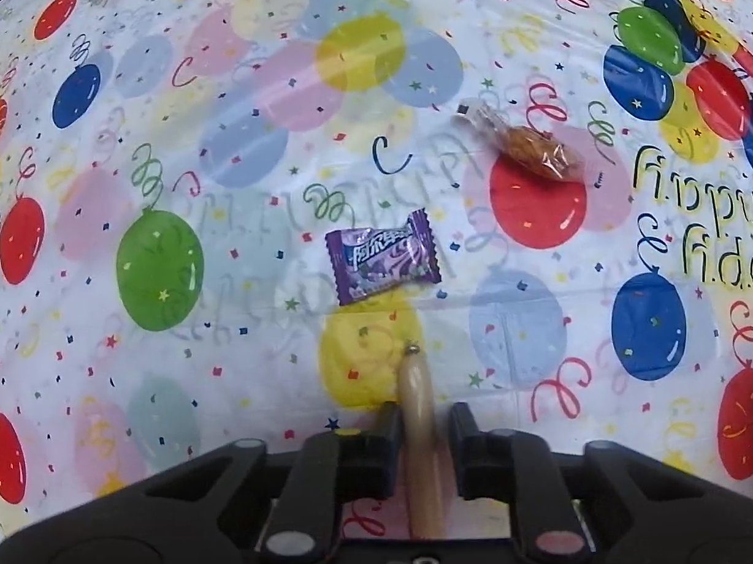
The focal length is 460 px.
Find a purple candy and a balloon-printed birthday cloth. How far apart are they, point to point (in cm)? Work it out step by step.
Purple candy: pixel (370, 261), depth ≈ 17.1 cm
Balloon-printed birthday cloth: pixel (230, 84), depth ≈ 18.7 cm
Gap across the image ≈ 11.7 cm
Depth gap = 18.7 - 17.1 = 1.6 cm
Straight-line distance = √(gap across the image² + depth gap²) = √(11.7² + 1.6²) = 11.8 cm
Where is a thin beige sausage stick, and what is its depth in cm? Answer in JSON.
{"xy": [424, 501], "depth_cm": 15.3}
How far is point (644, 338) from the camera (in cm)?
17.9
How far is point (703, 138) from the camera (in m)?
0.198
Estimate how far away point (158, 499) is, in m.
0.064
